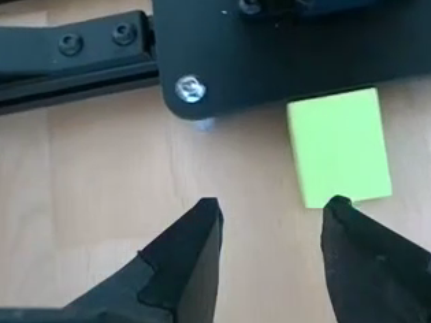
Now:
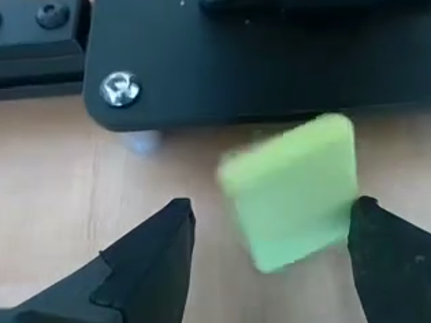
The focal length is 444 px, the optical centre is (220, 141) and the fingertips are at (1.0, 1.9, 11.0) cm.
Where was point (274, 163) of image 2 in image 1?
[306, 128]
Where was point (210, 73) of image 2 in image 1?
[255, 69]
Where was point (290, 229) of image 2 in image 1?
[325, 174]
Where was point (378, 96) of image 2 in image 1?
[380, 73]
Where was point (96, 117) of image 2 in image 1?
[174, 111]
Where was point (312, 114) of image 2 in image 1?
[333, 92]
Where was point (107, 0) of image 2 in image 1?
[165, 17]
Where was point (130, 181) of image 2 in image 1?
[199, 152]
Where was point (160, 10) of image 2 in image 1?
[207, 19]
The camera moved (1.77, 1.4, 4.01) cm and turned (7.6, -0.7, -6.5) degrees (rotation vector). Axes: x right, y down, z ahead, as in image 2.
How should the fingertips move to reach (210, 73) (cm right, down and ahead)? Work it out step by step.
In image 1: (255, 69)
Lens distortion: small
Without the rotation = (255, 69) rotated by (-7.6, 0.7, 6.5) degrees = (265, 133)
Disparity in y = 133 − 73 = 60 px
Pixels from centre = 133 − 141 = -8 px
Depth = (focal length × move down − pixels from centre × move ahead) ÷ disparity = (444 × 1.4 − (-8) × 4.01) ÷ 60 = (621.6 − (-32.08)) ÷ 60 = 653.68 ÷ 60 = 10.9 cm
Right of the camera = (x − centre x) × depth ÷ focal length = (210 − 220) × 10.9 ÷ 444 = -0.2 cm
Down from the camera = (y − centre y) × depth ÷ focal length = (73 − 141) × 10.9 ÷ 444 = -1.7 cm
Offset = (right, down, depth) − fingertips = (-0.2, -1.7, 10.9) − (1.0, 1.9, 11.0) = (-1.2, -3.6, -0.1) cm
Between the fingers? no
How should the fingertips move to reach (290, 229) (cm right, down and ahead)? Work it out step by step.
In image 1: (325, 174)
Lens distortion: small
Without the rotation = (325, 174) rotated by (-7.6, 0.7, 6.5) degrees = (325, 247)
Disparity in x = 325 − 290 = 35 px
Pixels from centre = 325 − 220 = 105 px
Depth = (focal length × move right − pixels from centre × move ahead) ÷ disparity = (444 × 1.77 − 105 × 4.01) ÷ 35 = (785.88 − 421.05) ÷ 35 = 364.83 ÷ 35 = 10.4 cm
Right of the camera = (x − centre x) × depth ÷ focal length = (290 − 220) × 10.4 ÷ 444 = 1.6 cm
Down from the camera = (y − centre y) × depth ÷ focal length = (229 − 141) × 10.4 ÷ 444 = 2.1 cm
Offset = (right, down, depth) − fingertips = (1.6, 2.1, 10.4) − (1.0, 1.9, 11.0) = (0.6, 0.2, -0.6) cm
Between the fingers? yes
